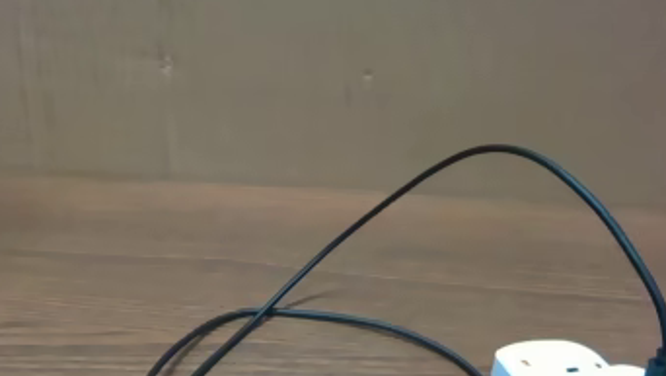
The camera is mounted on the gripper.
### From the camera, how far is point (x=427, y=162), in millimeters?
It's 625 millimeters away.

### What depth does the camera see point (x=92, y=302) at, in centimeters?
43.0 centimeters or so.

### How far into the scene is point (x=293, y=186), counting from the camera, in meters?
0.637 meters or so.

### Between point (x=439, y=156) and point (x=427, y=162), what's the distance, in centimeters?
approx 1.2 centimeters

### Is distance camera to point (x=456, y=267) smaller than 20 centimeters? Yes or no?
no

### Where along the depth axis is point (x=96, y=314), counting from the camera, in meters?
About 0.418 meters from the camera.

